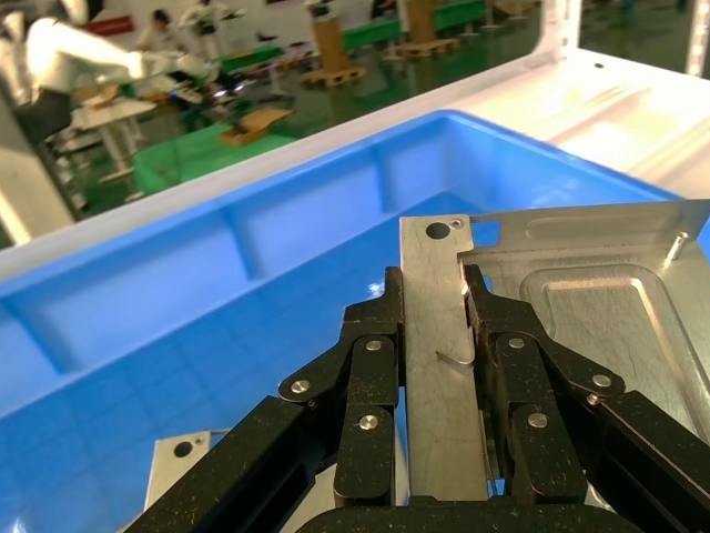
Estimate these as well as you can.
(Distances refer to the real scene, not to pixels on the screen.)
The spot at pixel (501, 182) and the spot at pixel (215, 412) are 248 mm apart.
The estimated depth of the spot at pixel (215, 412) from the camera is 275 mm.
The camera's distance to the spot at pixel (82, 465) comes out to 262 mm.
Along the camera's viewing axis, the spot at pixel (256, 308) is 335 mm out.
